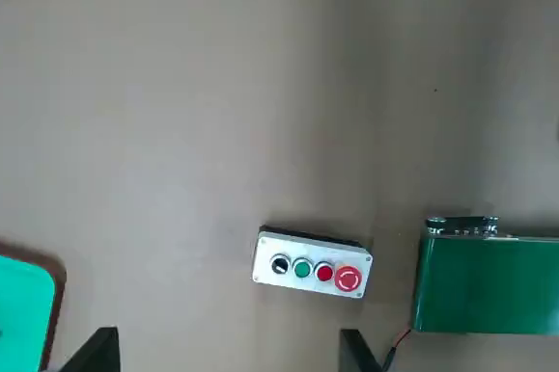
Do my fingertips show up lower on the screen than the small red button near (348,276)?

Yes.

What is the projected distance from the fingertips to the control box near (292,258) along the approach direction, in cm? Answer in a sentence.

The remaining forward travel before the fingers are even with the control box near (292,258) is 39.3 cm.

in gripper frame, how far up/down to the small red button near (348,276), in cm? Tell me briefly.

Move 9.0 cm down.

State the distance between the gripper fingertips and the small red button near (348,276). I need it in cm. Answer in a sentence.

The separation between the fingertips and the small red button near (348,276) measures 41.9 cm.

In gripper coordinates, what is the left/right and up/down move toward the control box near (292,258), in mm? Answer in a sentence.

Move the gripper 61 mm to the right and 66 mm down.

